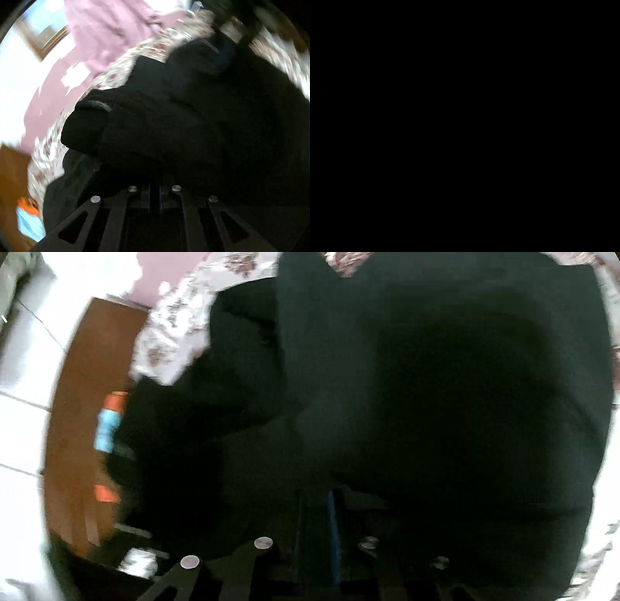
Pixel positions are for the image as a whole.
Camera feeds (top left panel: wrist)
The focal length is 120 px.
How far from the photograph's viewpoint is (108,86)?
493mm

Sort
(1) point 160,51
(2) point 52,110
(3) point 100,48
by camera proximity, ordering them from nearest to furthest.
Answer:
(1) point 160,51 < (3) point 100,48 < (2) point 52,110

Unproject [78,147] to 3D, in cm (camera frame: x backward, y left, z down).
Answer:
(-11.1, 8.1, 1.4)

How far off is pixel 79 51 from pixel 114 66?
371mm

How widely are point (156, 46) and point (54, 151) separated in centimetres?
83.1

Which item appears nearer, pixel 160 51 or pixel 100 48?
pixel 160 51

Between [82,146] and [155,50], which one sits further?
[155,50]

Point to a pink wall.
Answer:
(48, 100)

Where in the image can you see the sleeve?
(87, 124)

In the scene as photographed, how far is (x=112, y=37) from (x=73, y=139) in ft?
2.746

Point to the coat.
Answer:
[193,116]

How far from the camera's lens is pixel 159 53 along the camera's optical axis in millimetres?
462

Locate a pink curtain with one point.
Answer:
(108, 33)

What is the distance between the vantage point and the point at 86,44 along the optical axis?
1.752 feet

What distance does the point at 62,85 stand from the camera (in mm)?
647

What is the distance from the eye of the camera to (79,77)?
691 millimetres

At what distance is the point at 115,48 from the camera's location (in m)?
0.646

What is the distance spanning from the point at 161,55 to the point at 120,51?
451 mm

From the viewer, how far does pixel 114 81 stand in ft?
1.616

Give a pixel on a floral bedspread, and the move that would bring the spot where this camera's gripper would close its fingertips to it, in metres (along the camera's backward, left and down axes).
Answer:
[155,46], offset (-0.382, -0.011, -0.505)

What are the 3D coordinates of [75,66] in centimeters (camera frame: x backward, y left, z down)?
(-61.4, 55.9, -49.1)

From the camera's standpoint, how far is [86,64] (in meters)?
0.646
